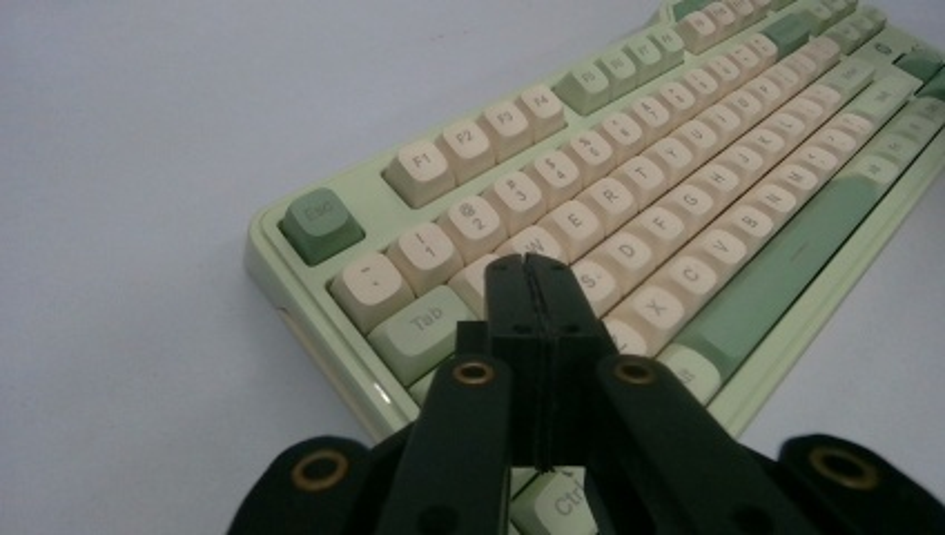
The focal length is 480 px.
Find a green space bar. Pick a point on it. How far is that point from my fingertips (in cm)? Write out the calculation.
Where the fingertips would meet: at (516, 295), depth ≈ 11.2 cm
Green space bar: at (727, 328), depth ≈ 14.3 cm
Forward = object depth − fingertip depth = 14.3 − 11.2 = 3.1 cm
Right of the fingertips ≈ 6.6 cm
Down from the fingertips ≈ 1.2 cm
Straight-line distance = √(forward² + right² + down²) = √(3.1² + 6.6² + 1.2²) = 7.4 cm
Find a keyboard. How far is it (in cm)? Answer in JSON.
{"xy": [714, 163], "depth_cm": 18.5}
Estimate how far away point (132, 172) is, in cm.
19.4
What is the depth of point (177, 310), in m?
0.161
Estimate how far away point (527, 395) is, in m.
0.074
